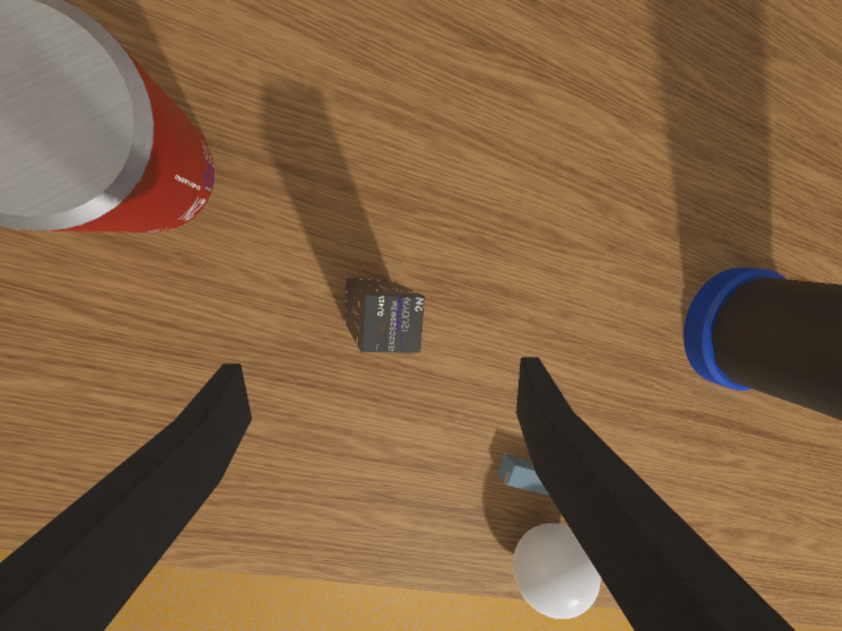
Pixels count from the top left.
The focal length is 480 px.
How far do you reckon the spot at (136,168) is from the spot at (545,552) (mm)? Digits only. 302
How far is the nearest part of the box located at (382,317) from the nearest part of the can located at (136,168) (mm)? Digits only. 84
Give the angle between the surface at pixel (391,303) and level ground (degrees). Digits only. 2
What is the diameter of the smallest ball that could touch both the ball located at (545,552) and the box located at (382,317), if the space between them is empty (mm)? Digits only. 172
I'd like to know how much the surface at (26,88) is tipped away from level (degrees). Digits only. 0
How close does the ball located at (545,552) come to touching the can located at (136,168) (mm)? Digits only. 285
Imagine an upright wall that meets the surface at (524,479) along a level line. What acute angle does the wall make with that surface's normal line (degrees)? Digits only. 0
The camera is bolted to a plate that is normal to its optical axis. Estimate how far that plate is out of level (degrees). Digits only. 17
